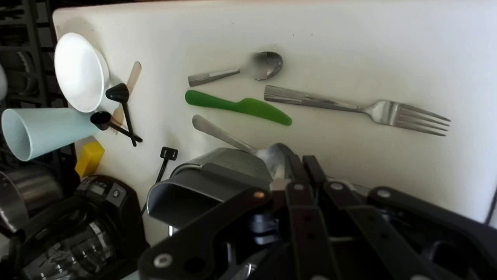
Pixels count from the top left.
Q: If I'm looking through this camera, how far away is the round white bowl? Round it. Say it as you would aloud.
A: Fifty-three centimetres
Q: How long does the yellow block measure from end to end? Round it. Say it as you would aloud.
A: Nine centimetres
